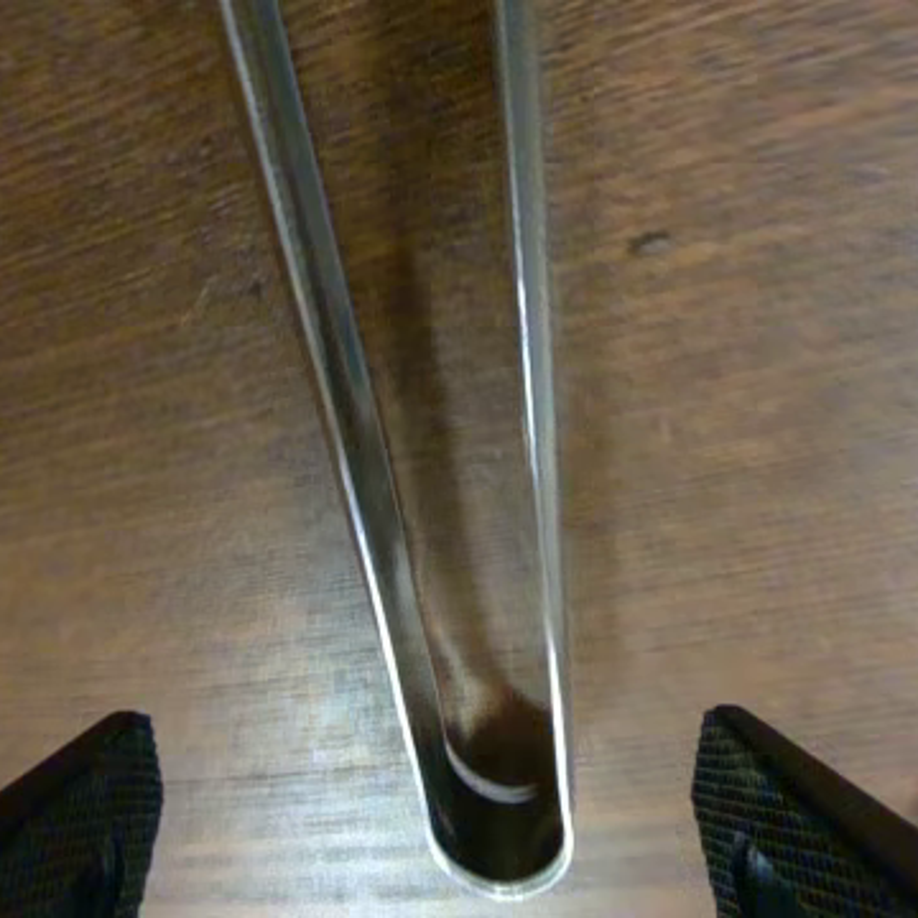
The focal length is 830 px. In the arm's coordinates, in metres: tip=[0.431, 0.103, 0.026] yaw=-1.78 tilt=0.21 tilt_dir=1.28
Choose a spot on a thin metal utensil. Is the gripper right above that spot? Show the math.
Thin metal utensil: pixel (495, 830)
Going straight down, the gripper lands at: (479, 575)
Offset right in the picture ~ 0.006 m
Offset up in the picture ~ -0.048 m
Picture right, in the arm's axes = (cos(yaw), sin(yaw)) = (cos(-1.78), sin(-1.78)) = (-0.208, -0.978)
Picture up, in the arm's axes = (-sin(yaw), cos(yaw)) = (0.978, -0.208)
Move = offset right * picture right + offset up * picture up = 0.006 * (-0.208, -0.978) + (-0.048) * (0.978, -0.208) = (-0.048, 0.004) m
Target = tip + move = (0.431, 0.103) + (-0.048, 0.004) = (0.383, 0.107) m
Distance to move = sqrt((-0.048)**2 + 0.004**2) = 0.048 m
Lined up (within 0.02 m)? 0.048 >= 0.02, so no
